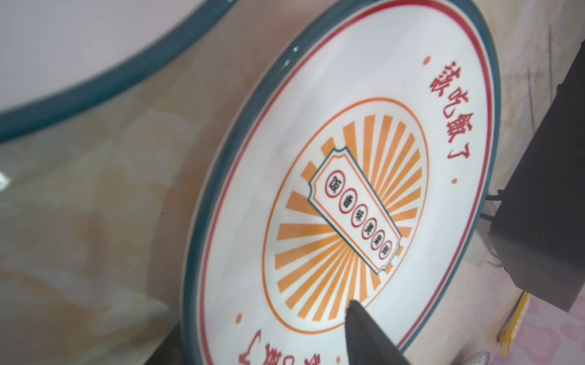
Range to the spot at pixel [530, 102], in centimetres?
24.2cm
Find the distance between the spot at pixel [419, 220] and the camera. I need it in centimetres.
16.3cm
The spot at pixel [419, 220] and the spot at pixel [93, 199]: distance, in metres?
0.173m
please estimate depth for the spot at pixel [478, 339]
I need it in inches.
17.0in
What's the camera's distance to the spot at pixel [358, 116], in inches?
4.1in
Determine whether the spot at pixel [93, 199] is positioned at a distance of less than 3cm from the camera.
No
